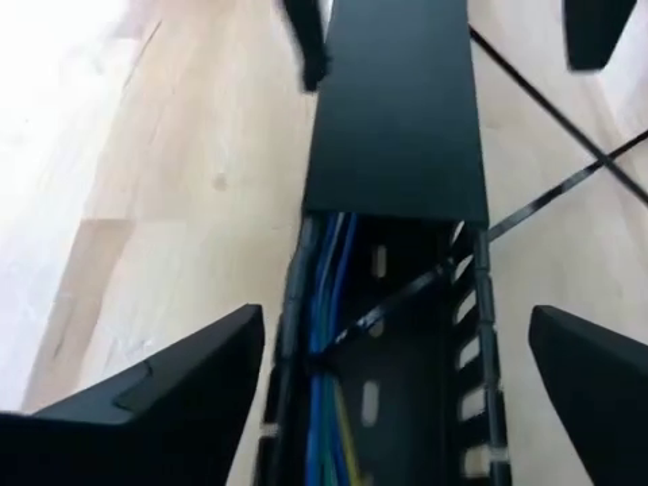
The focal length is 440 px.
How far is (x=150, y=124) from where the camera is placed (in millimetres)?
187

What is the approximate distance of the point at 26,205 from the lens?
169 mm

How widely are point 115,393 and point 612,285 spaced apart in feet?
0.517

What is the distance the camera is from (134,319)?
147 mm

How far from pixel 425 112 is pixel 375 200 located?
34mm

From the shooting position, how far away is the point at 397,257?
5.51 inches

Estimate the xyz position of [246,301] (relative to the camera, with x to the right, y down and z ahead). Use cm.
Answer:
(-2.6, 2.0, 14.9)

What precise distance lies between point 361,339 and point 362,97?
2.88 inches

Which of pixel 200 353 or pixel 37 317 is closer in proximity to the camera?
pixel 200 353

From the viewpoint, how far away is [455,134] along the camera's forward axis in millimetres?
121

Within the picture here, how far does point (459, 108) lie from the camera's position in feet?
0.413

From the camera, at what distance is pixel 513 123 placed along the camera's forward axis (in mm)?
183

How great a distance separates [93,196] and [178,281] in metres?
0.051

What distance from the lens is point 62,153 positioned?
0.593 feet

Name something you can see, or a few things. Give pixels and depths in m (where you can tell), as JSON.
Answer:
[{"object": "duct", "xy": [396, 135], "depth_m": 0.122}, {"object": "cables", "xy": [317, 405]}]

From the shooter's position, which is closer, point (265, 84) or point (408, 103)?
point (408, 103)

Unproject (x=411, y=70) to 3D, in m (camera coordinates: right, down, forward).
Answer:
(0.027, -0.053, 0.133)

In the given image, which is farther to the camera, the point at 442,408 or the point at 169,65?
the point at 169,65
